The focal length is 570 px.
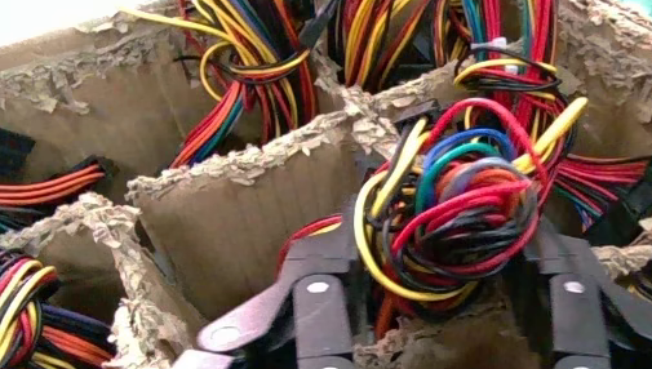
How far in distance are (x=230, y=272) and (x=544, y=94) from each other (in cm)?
14.4

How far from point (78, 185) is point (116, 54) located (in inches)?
2.18

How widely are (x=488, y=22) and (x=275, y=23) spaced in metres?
0.082

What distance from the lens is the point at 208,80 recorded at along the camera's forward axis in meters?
0.253

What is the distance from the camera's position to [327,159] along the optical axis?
0.222m

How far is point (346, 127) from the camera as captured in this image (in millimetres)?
220

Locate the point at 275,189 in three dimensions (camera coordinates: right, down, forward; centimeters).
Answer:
(-1.8, 0.2, 21.8)

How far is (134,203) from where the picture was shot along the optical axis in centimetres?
19.5

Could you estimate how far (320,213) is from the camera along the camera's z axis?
0.238 meters

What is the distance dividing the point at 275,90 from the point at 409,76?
0.210 ft

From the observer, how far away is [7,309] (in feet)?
0.537

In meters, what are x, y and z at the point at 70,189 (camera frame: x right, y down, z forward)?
(-0.102, 0.002, 0.241)

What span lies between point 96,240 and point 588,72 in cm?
20.1

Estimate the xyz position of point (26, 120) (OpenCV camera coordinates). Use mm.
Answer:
(-117, -25, 239)

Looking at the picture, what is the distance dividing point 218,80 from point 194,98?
0.019 m

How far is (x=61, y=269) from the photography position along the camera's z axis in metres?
0.197

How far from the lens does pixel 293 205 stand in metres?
0.228

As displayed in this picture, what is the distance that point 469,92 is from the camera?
8.86 inches
